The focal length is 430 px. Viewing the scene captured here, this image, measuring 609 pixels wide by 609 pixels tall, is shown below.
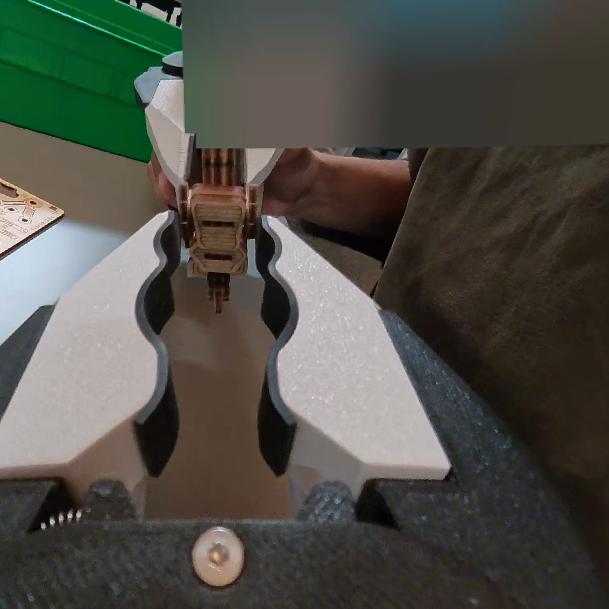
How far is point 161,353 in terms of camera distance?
0.265 feet

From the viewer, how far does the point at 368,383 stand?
8.2 cm

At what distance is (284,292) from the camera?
102mm

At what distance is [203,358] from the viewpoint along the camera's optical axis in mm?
242

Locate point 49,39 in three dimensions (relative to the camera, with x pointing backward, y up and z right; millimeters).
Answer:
(-284, 204, -196)

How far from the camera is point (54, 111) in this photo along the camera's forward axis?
0.33 metres

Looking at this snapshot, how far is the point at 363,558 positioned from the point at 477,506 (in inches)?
0.80

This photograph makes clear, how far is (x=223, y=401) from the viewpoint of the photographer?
22.8cm

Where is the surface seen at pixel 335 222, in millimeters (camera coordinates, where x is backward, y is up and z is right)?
(-401, 76, 24)

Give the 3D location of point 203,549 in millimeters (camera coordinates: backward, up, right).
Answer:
(-53, -29, -13)

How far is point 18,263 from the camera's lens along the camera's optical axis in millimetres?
216

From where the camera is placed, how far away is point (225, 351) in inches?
10.09

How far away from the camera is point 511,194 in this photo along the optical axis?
23.7cm
